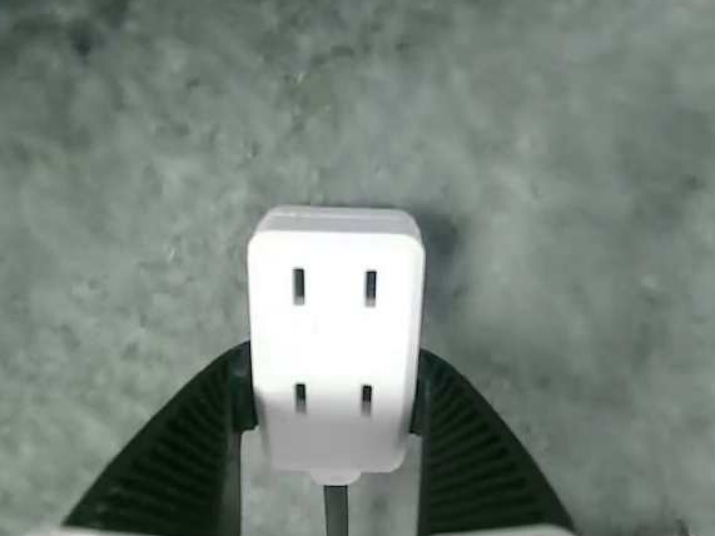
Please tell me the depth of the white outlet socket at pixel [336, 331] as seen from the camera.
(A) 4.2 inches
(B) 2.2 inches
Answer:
A
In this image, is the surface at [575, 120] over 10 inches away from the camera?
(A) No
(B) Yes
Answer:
A
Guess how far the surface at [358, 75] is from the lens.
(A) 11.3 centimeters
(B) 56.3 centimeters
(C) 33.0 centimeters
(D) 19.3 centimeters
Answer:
A
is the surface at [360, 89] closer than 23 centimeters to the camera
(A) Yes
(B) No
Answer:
A
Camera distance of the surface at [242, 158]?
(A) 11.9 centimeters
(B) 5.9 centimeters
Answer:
A
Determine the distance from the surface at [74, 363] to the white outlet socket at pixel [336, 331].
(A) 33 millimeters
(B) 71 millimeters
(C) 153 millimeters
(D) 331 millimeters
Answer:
B
